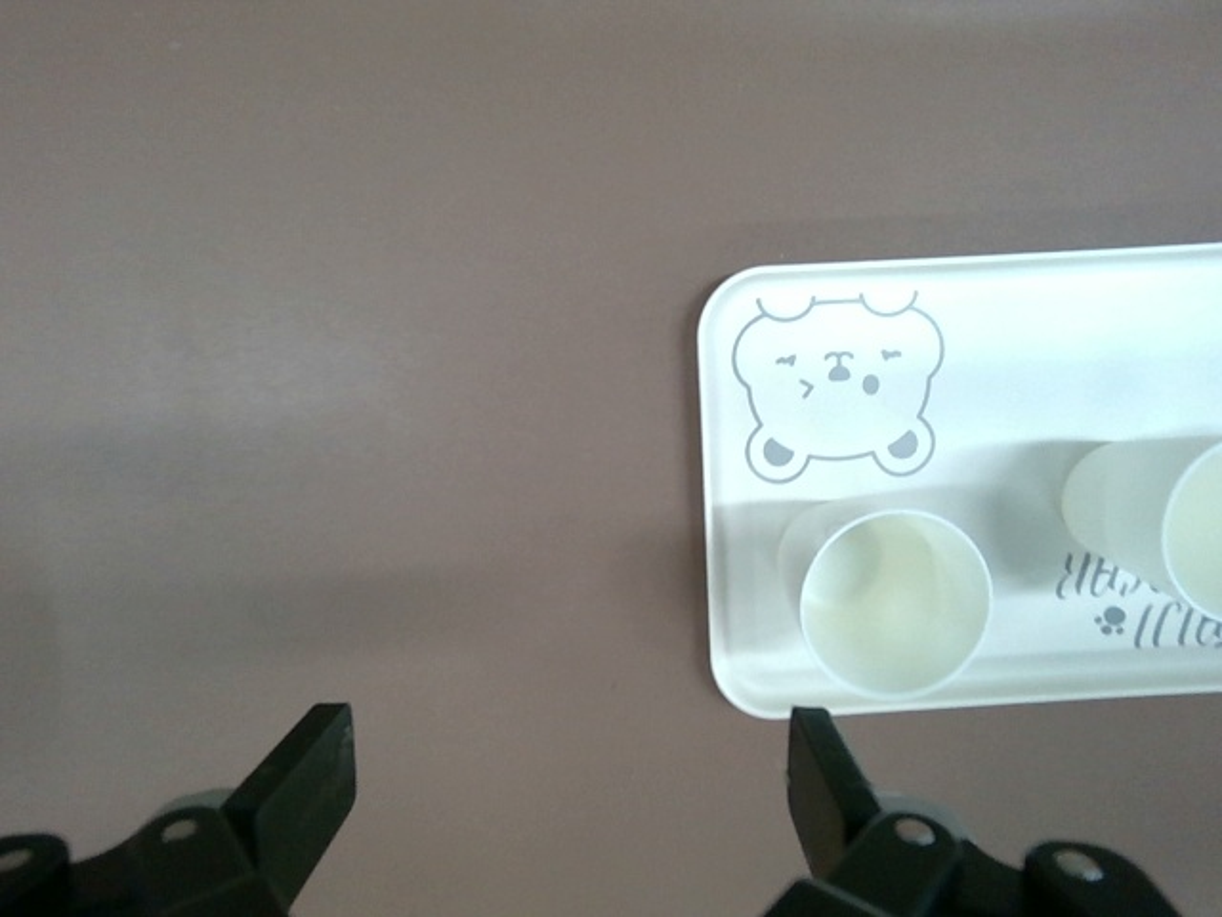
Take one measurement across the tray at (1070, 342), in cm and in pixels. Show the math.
True size: about 22.4 cm
Edges: (955, 258), (978, 705)
Apparent size = sqrt((978 - 955)^2 + (705 - 258)^2) = 448 px
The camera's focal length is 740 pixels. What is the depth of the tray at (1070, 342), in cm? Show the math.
Depth = focal length * true size / apparent size = 740 * 22.4 / 448 = 37.0 cm
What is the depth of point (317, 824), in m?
0.13
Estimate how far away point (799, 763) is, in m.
0.14
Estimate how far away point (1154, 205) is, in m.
0.35
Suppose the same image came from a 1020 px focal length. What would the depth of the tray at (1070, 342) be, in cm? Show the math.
Depth = focal length * true size / apparent size = 1020 * 22.4 / 448 = 51.0 cm
